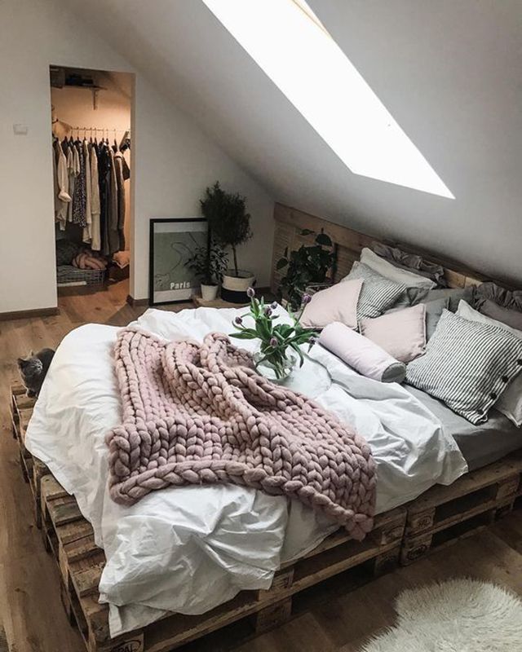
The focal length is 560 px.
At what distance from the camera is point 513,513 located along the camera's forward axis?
260cm

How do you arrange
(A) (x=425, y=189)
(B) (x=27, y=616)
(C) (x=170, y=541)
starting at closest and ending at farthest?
(C) (x=170, y=541) → (B) (x=27, y=616) → (A) (x=425, y=189)

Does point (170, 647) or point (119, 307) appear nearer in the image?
point (170, 647)

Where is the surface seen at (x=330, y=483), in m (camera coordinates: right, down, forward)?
(0.23, 0.52, 1.86)

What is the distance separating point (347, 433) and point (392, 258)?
1740 millimetres

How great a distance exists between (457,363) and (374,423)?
591 millimetres

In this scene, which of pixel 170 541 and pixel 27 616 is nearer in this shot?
pixel 170 541

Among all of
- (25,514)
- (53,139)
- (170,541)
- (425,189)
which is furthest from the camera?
(53,139)

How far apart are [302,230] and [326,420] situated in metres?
2.83

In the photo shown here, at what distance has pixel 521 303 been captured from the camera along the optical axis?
106 inches

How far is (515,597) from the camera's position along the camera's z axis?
212 cm

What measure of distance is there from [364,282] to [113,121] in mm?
3278

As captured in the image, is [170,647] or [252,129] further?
[252,129]

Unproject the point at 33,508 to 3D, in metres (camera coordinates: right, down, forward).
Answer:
(-0.97, 0.78, 2.41)

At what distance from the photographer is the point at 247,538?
1688mm

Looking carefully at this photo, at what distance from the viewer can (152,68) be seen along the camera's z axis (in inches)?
156

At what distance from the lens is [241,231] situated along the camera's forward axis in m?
4.76

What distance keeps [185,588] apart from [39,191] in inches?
135

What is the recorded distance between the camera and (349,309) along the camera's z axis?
3143 millimetres

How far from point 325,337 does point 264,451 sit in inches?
45.2

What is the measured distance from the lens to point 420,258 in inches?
129

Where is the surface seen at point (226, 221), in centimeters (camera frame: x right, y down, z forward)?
(-28, -86, 463)

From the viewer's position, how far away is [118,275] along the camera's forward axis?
559 centimetres
